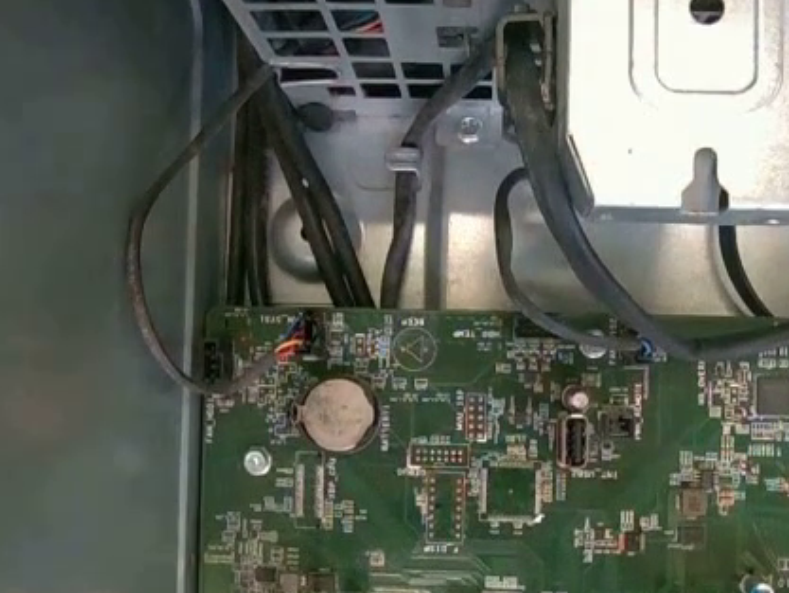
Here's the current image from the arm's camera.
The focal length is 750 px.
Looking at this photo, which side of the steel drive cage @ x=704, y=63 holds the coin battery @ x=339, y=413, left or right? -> left
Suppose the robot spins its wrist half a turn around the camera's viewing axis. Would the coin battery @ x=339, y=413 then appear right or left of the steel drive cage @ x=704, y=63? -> right
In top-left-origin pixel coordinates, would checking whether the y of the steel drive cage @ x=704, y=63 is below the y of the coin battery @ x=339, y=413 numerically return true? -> yes
